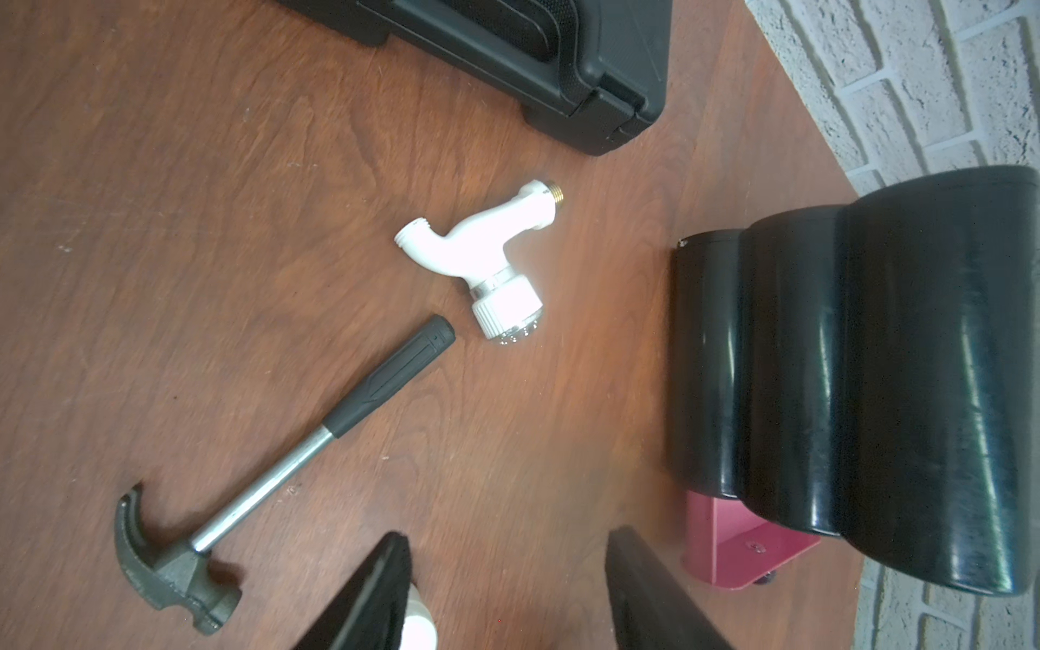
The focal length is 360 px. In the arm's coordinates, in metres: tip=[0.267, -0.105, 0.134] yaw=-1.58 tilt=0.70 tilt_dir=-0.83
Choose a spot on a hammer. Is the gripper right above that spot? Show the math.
Hammer: at (168, 576)
Going straight down, the gripper lands at: (394, 427)
Offset right in the image: about -0.092 m
Offset up in the image: about -0.040 m
Image right, in the arm's axes = (cos(yaw), sin(yaw)) = (cos(-1.58), sin(-1.58)) = (-0.009, -1.000)
Image up, in the arm's axes = (-sin(yaw), cos(yaw)) = (1.000, -0.009)
Move = offset right * image right + offset up * image up = -0.092 * (-0.009, -1.000) + (-0.040) * (1.000, -0.009) = (-0.039, 0.092) m
New position = tip + move = (0.267, -0.105) + (-0.039, 0.092) = (0.228, -0.013) m
Distance to move = sqrt((-0.039)^2 + 0.092^2) = 0.100 m
Lined up (within 0.02 m)? 0.100 >= 0.02, so no
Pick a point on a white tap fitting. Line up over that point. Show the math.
White tap fitting: at (467, 253)
Going straight down, the gripper lands at: (394, 427)
Offset right in the image: about 0.035 m
Offset up in the image: about 0.090 m
Image right, in the arm's axes = (cos(yaw), sin(yaw)) = (cos(-1.58), sin(-1.58)) = (-0.009, -1.000)
Image up, in the arm's axes = (-sin(yaw), cos(yaw)) = (1.000, -0.009)
Move = offset right * image right + offset up * image up = 0.035 * (-0.009, -1.000) + 0.090 * (1.000, -0.009) = (0.090, -0.036) m
New position = tip + move = (0.267, -0.105) + (0.090, -0.036) = (0.357, -0.141) m
Distance to move = sqrt(0.090^2 + (-0.036)^2) = 0.097 m
Lined up before the move (within 0.02 m)? 0.097 >= 0.02, so no
